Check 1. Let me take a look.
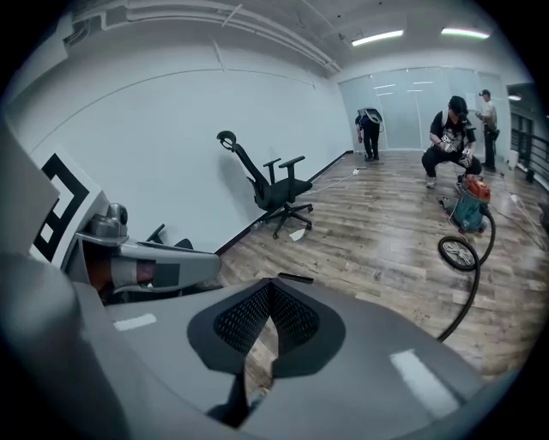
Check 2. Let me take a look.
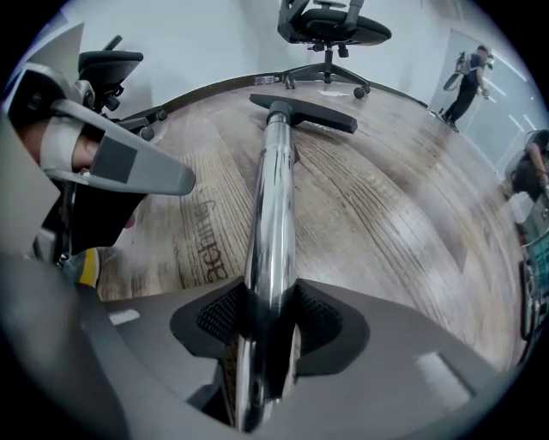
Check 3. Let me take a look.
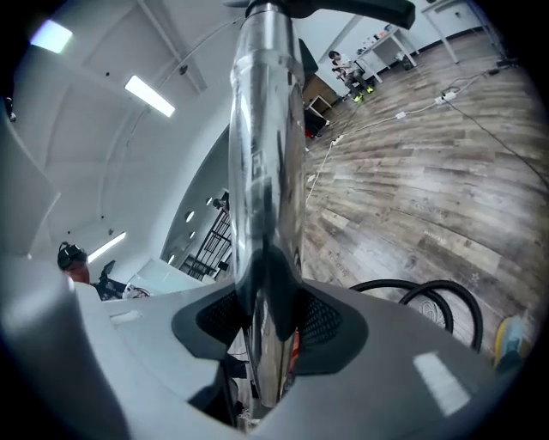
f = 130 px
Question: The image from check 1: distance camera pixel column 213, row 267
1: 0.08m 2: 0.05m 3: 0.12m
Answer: 3

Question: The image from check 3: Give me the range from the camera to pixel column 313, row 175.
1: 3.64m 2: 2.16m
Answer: 2

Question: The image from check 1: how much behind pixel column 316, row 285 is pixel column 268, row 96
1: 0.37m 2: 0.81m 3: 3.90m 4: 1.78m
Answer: 2

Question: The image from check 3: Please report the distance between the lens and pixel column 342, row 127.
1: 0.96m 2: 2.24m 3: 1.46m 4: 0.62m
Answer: 2

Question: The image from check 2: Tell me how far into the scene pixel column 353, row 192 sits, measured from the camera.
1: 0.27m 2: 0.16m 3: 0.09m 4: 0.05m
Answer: 2

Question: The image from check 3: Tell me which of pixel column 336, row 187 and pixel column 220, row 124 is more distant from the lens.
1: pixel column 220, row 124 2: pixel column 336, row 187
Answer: 1

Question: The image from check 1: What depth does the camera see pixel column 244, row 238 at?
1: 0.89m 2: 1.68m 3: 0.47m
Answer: 2

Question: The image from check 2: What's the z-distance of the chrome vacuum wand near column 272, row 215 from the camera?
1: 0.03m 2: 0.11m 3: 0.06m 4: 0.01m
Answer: 2

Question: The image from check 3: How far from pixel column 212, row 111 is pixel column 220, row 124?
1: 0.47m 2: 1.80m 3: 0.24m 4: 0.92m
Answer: 1

